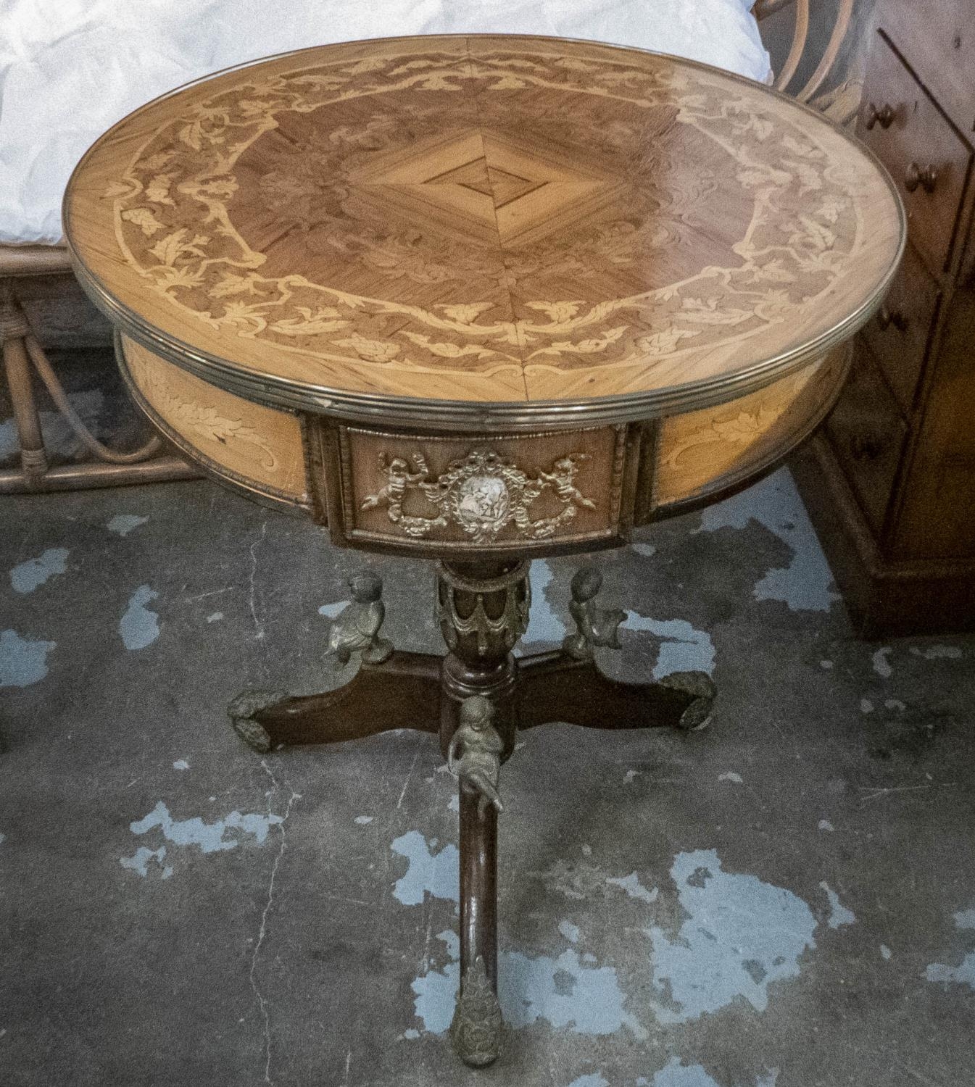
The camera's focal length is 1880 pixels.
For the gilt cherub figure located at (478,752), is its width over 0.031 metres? yes
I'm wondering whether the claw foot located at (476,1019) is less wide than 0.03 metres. no
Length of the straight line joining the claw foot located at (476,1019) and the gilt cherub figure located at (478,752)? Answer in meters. 0.3
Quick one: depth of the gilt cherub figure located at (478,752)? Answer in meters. 2.1
